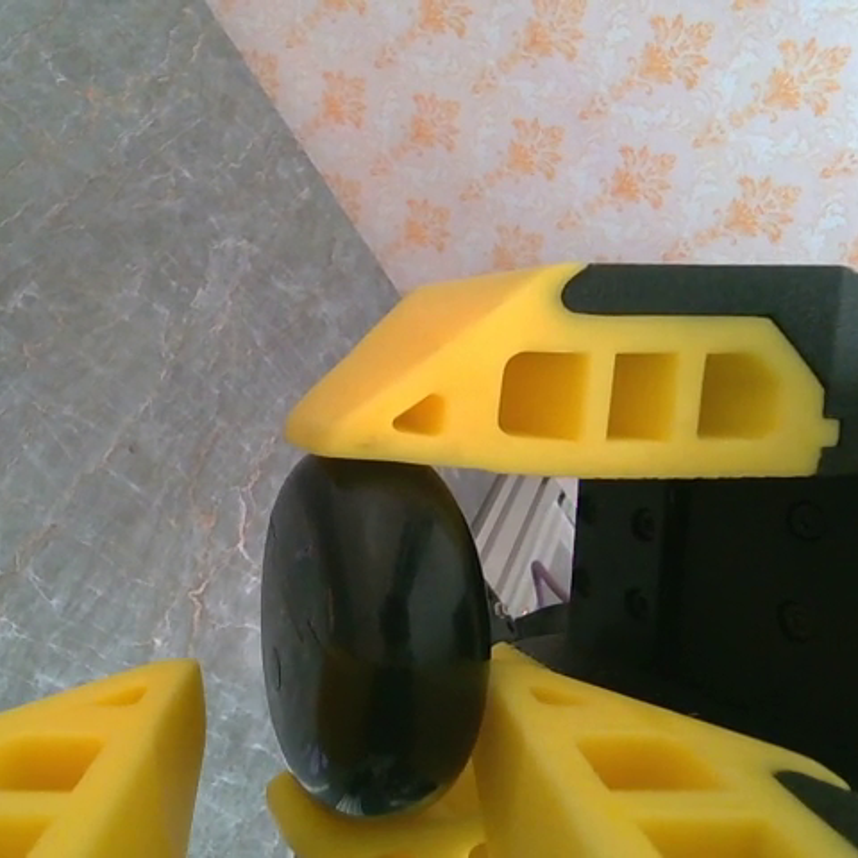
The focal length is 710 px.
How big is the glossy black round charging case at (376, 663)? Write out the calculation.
Real size ≈ 4.1 cm
Edge pixels: (376, 462), (376, 814)
Size in pixels = 814 - 462 = 352 px
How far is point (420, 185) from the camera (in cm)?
67.1
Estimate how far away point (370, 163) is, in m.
0.683
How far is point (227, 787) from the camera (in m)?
0.367
